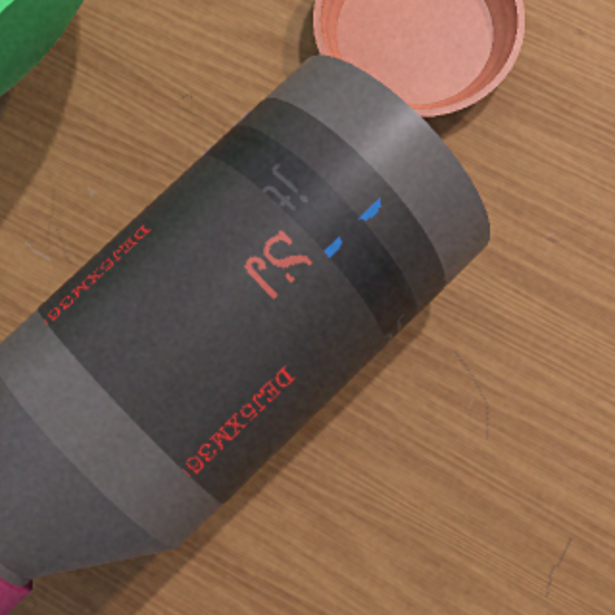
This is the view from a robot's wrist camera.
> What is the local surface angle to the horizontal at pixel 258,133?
41°.
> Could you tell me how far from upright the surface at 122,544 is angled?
25°.
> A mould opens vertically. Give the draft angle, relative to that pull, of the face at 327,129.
74°.
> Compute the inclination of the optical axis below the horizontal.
79°.
